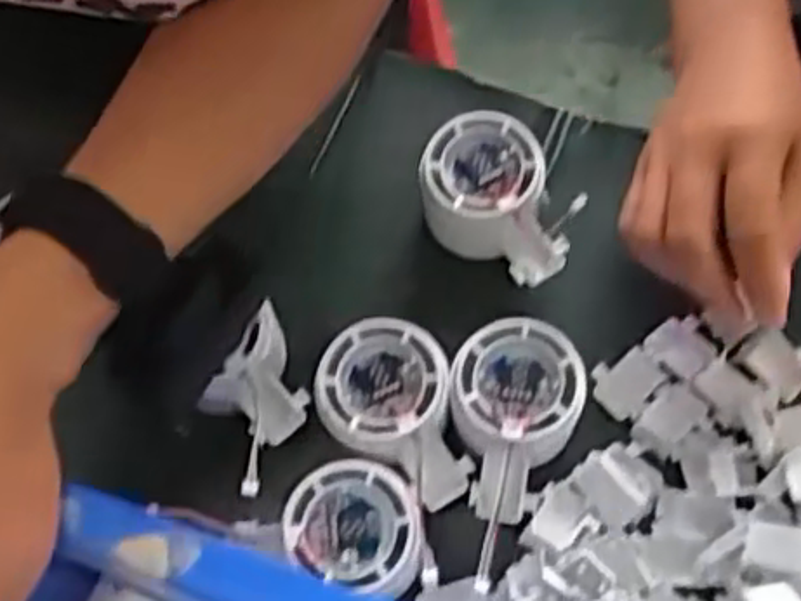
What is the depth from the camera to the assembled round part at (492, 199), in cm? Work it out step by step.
Opposite edges: (417, 167), (569, 242)
Actual size across the view ≈ 8.3 cm
Size in pixels = √((569 − 417)² + (242 − 167)²) = 169 px
Focal length ≈ 1050 px
Distance = focal length × actual size / size in pixels = 1050 × 8.3 / 169 = 51.6 cm
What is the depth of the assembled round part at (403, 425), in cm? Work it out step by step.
Opposite edges: (324, 351), (474, 468)
Actual size across the view ≈ 8.7 cm
Size in pixels = √((474 − 324)² + (468 − 351)²) = 190 px
Distance = focal length × actual size / size in pixels = 1050 × 8.7 / 190 = 48.1 cm
